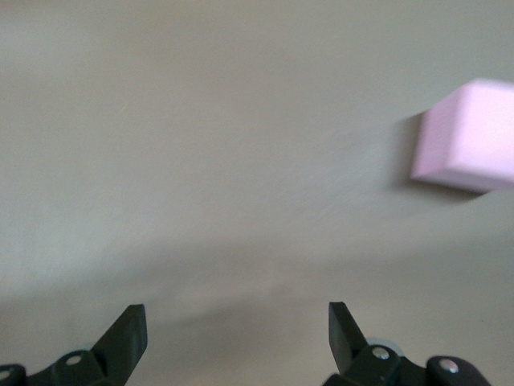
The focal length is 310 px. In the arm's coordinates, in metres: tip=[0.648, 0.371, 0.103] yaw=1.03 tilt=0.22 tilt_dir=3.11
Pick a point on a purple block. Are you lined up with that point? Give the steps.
Purple block: pixel (464, 150)
Spot straight below the gripper: (258, 272)
Offset right in the image: about 0.142 m
Offset up in the image: about 0.089 m
Image right, in the arm's axes = (cos(yaw), sin(yaw)) = (cos(1.03), sin(1.03)) = (0.515, 0.857)
Image up, in the arm's axes = (-sin(yaw), cos(yaw)) = (-0.857, 0.515)
Move = offset right * image right + offset up * image up = 0.142 * (0.515, 0.857) + 0.089 * (-0.857, 0.515) = (-0.003, 0.168) m
Target = tip + move = (0.648, 0.371) + (-0.003, 0.168) = (0.645, 0.539) m
Length of the move = sqrt((-0.003)^2 + 0.168^2) = 0.168 m
Lined up (within 0.02 m)? 0.168 >= 0.02, so no
